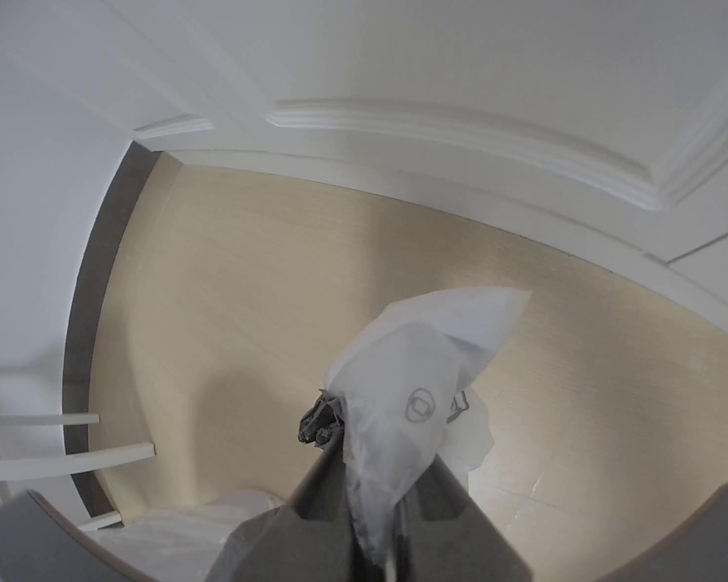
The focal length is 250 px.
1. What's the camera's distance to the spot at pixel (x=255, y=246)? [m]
0.357 m
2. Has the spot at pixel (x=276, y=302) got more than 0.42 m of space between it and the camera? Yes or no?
No
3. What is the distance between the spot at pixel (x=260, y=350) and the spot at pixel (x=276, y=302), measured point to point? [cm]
6.9 cm
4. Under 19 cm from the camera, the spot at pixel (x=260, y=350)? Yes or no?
No
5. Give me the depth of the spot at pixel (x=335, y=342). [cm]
29.0 cm
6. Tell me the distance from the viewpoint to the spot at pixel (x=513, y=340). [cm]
23.0 cm
